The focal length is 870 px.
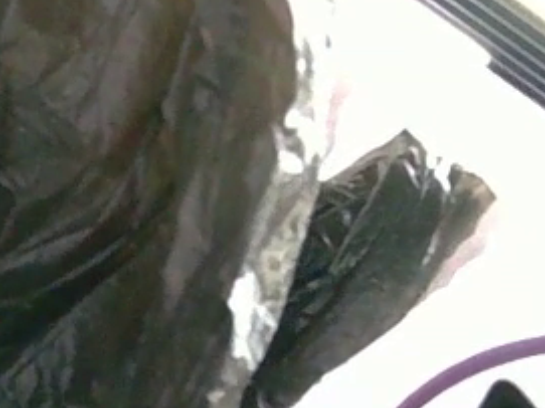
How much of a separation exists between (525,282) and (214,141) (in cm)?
73.6

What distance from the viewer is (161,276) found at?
80mm

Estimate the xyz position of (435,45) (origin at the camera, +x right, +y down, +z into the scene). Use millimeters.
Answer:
(121, -125, 740)

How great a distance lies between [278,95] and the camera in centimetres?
8.0

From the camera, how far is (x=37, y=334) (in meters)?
0.08

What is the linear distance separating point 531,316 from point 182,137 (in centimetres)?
74.8

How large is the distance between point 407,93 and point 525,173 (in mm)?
122

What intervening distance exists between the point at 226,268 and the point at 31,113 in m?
0.02

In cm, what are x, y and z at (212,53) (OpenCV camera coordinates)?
(-0.6, -1.4, 8.0)

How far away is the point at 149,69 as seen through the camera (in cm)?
7.9

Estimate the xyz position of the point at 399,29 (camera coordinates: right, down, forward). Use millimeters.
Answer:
(92, -137, 731)

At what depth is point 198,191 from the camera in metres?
0.08

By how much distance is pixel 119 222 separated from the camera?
7.9cm

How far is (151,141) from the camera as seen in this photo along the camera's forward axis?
3.12 inches

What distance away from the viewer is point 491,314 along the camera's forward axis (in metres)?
0.78

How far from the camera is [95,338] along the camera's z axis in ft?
0.26

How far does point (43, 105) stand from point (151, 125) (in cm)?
1.0
